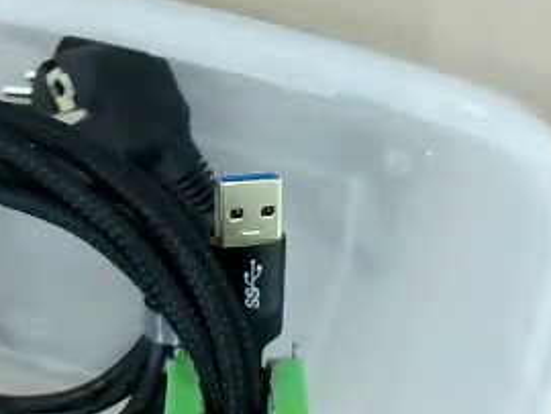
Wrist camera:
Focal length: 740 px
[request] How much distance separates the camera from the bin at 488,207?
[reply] 27.8 cm
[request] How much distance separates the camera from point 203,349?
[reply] 13.6 cm
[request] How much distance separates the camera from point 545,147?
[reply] 16.0 cm
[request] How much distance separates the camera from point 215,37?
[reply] 16.0 cm
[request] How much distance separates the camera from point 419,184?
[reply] 27.5 cm
